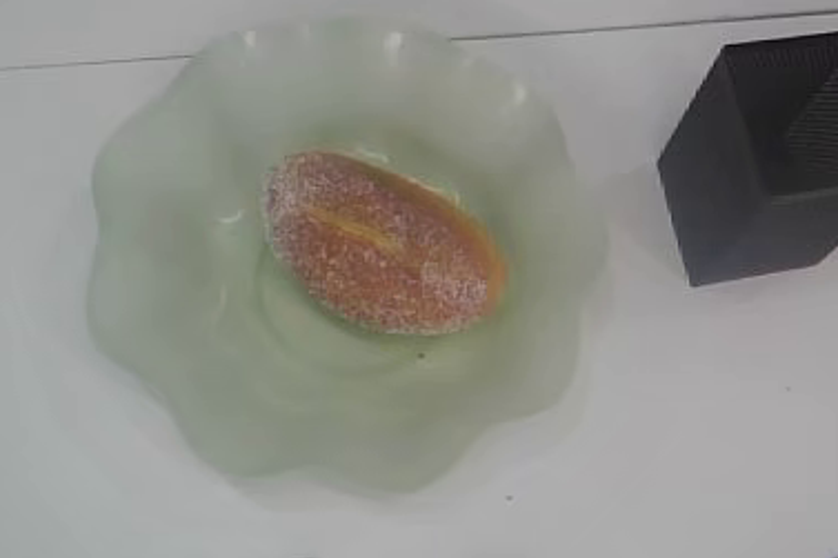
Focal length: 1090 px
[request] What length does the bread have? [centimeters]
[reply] 11.0
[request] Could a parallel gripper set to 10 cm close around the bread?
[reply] yep
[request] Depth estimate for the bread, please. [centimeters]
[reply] 46.1
